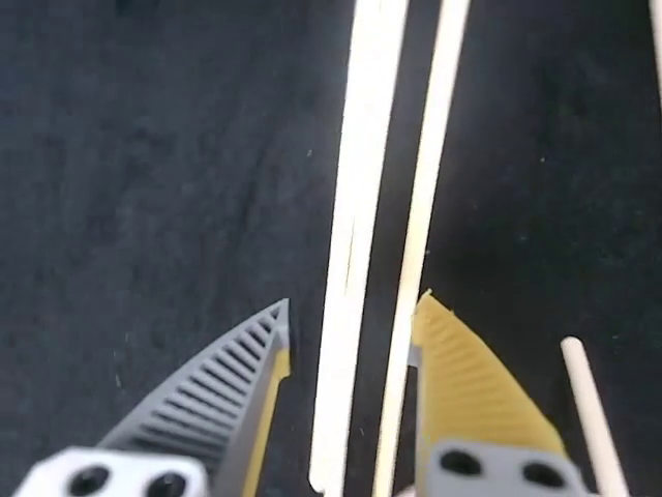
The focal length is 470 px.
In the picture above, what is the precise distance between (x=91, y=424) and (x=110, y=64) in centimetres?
14.2

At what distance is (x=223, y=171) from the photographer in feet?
0.543

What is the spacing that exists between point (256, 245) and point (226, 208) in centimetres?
1.7

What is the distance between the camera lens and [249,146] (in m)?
0.162

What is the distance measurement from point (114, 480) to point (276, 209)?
10.9 cm

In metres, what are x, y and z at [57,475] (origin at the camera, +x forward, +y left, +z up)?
(0.071, 0.042, -0.035)

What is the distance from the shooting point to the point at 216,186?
16.7cm

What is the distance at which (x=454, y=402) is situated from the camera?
9.5 cm

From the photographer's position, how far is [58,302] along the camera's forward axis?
0.183 meters

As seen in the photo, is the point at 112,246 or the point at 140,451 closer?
the point at 140,451

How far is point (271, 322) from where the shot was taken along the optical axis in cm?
12.6

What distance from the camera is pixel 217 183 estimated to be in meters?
0.167

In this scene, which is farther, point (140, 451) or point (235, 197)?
point (235, 197)

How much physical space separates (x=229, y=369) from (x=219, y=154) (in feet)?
0.279

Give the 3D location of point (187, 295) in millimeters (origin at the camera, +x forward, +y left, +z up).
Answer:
(179, 54, -19)

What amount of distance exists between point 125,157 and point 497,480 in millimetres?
152

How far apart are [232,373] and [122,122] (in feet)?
0.346

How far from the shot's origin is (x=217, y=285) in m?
0.177

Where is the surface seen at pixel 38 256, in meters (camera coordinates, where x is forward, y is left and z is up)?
(0.179, 0.111, -0.004)

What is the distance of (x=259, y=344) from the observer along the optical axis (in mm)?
115

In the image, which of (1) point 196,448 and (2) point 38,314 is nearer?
(1) point 196,448
